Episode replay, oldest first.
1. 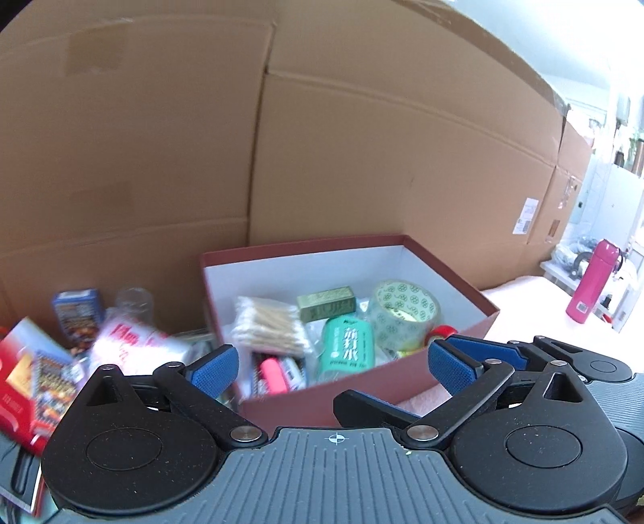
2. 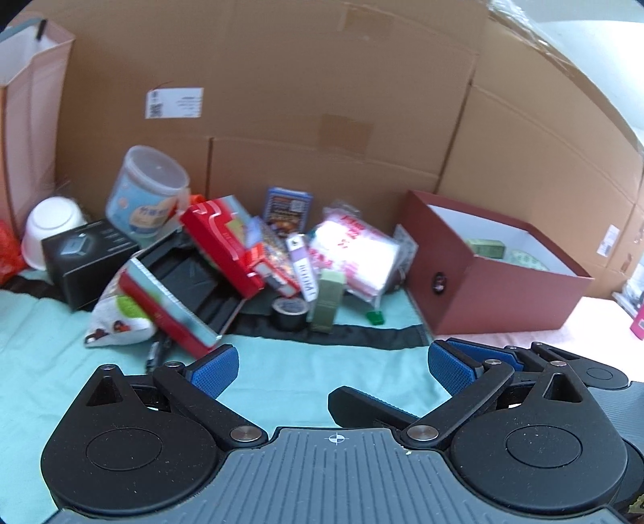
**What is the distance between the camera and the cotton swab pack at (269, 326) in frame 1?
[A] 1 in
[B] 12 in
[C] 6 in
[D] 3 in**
[B]

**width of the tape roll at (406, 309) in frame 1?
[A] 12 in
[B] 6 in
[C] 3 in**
[C]

